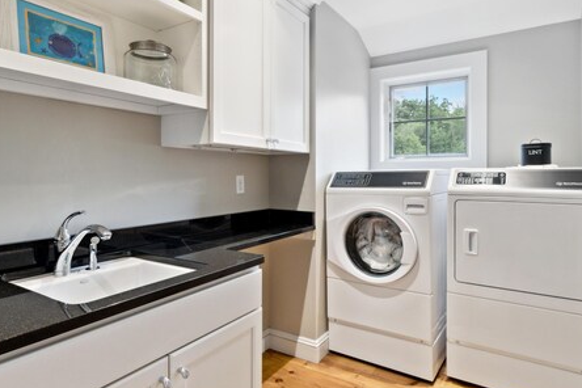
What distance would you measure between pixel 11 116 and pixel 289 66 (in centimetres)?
138

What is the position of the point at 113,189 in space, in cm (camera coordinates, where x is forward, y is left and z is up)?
(170, 76, 2)

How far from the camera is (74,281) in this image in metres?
1.39

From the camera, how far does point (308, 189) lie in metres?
2.49

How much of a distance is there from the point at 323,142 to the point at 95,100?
1.39 m

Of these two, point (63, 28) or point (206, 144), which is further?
point (206, 144)

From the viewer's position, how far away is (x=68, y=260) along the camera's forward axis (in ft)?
4.53

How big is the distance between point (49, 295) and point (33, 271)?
0.13m

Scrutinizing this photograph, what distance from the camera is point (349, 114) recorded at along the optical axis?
2887 millimetres

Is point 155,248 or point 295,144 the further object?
point 295,144

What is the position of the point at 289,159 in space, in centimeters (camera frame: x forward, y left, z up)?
(255, 1, 23)

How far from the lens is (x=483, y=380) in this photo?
216 centimetres

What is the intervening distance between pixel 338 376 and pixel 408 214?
3.42 ft

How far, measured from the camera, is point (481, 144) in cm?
283

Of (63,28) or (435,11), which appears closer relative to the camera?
(63,28)

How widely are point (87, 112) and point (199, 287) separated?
0.88m

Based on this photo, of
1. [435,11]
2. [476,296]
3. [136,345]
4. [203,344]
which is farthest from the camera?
[435,11]

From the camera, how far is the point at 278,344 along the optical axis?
268cm

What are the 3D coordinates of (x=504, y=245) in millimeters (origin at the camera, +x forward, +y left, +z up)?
(2033, -1118, -269)

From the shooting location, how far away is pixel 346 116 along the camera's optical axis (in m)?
2.85

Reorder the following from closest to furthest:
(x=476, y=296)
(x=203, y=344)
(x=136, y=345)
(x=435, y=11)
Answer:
(x=136, y=345)
(x=203, y=344)
(x=476, y=296)
(x=435, y=11)

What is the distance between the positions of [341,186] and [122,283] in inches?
55.9

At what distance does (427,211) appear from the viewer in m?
2.18
